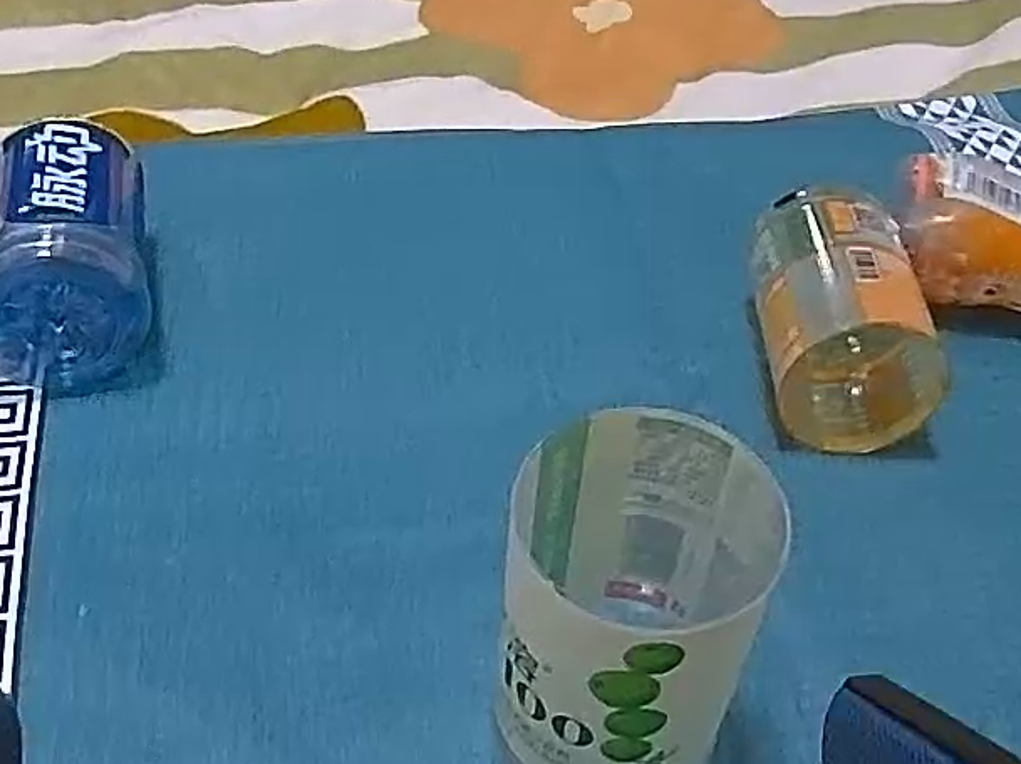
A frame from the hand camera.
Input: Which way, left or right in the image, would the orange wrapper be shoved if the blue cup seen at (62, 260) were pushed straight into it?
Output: right
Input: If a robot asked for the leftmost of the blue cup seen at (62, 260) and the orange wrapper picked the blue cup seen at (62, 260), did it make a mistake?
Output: no
